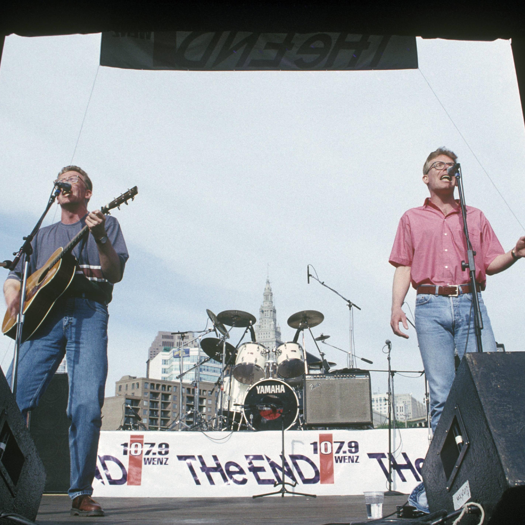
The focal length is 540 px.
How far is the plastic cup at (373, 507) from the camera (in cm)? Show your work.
Edges: (373, 491), (373, 519)
Actual span ~ 12.9 cm
Span in pixels = 519 - 491 = 28 px
Distance = focal length * actual span / span in pixels = 540 * 12.9 / 28 = 248.8 cm
